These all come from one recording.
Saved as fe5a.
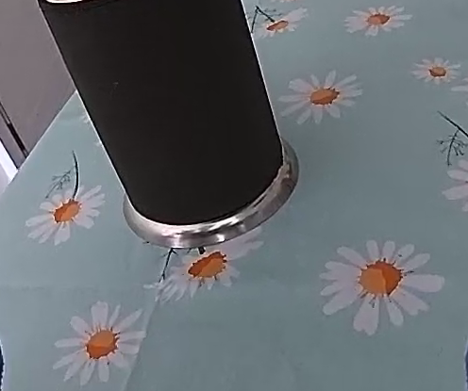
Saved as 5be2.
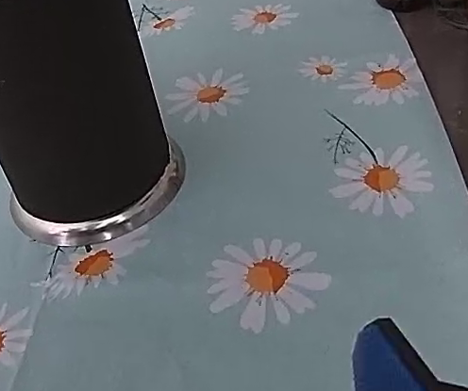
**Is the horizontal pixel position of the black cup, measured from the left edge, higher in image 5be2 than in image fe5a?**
No

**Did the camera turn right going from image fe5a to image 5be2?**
Yes

